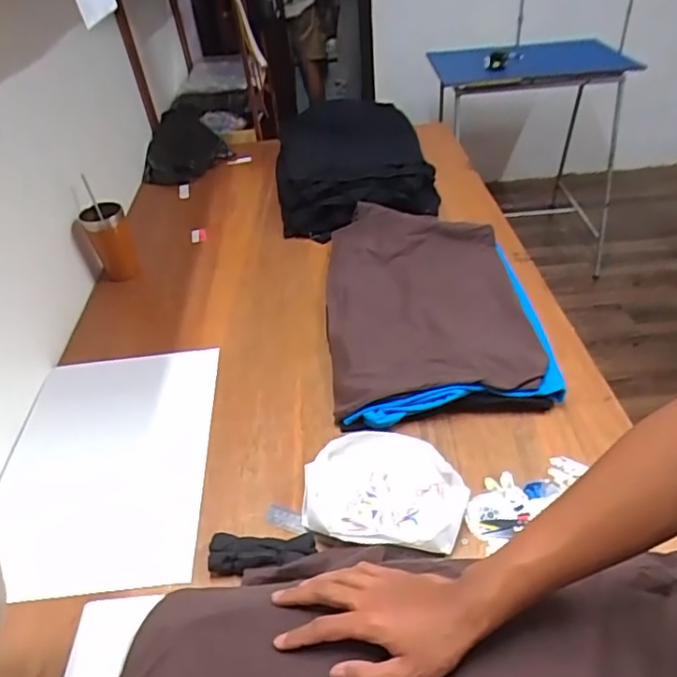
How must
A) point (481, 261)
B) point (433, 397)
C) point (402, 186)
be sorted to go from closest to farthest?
1. point (433, 397)
2. point (481, 261)
3. point (402, 186)

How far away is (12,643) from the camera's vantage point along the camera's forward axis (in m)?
0.630

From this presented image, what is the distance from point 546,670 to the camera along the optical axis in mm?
477

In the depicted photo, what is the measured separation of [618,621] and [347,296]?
2.165ft

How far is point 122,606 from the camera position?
0.569m

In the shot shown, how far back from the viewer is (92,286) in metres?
1.149

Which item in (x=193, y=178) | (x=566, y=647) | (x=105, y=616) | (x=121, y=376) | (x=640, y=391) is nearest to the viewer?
(x=566, y=647)

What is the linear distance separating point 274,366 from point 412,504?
34.1 centimetres

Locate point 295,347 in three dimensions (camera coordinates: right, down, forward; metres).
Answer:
(-0.076, 0.016, 0.976)

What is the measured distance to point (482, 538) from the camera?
0.679m

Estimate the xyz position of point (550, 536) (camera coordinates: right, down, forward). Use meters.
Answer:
(0.173, 0.162, 0.453)

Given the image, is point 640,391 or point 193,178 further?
point 640,391

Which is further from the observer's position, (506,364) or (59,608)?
(506,364)

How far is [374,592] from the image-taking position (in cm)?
50.9

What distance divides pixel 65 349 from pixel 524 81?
1.872 metres

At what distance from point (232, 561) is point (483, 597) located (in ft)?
1.029

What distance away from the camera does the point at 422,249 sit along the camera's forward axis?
114.2 cm

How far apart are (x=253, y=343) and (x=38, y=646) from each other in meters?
0.554

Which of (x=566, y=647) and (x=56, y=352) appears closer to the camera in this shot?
(x=566, y=647)

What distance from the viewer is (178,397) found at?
3.342 feet

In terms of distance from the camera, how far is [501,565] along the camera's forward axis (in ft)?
1.542

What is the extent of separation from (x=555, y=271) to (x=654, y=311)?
42.1 cm

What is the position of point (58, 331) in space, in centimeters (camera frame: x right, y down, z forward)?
(-58.2, -1.5, 115.2)
